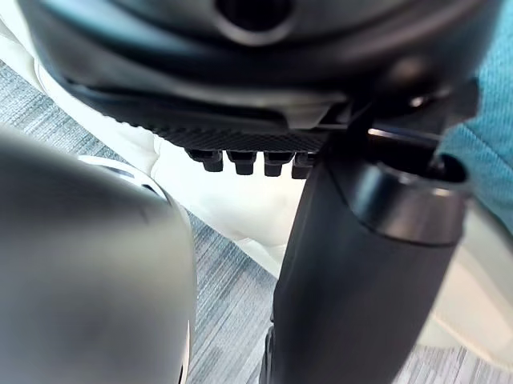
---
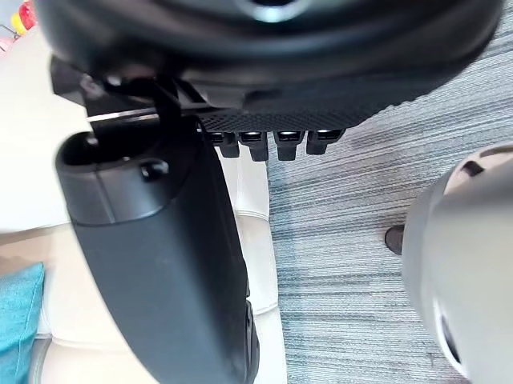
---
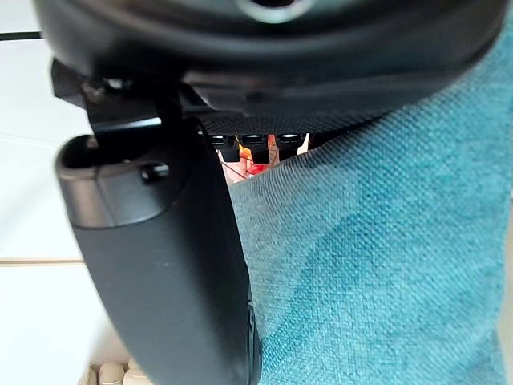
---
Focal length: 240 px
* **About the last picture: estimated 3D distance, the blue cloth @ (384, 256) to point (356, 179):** 1.0 in
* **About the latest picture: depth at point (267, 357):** 3.9 in
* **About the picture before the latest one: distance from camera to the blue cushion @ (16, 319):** 15.9 in
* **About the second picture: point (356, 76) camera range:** 1.9 in
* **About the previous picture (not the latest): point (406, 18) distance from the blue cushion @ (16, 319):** 24.4 in
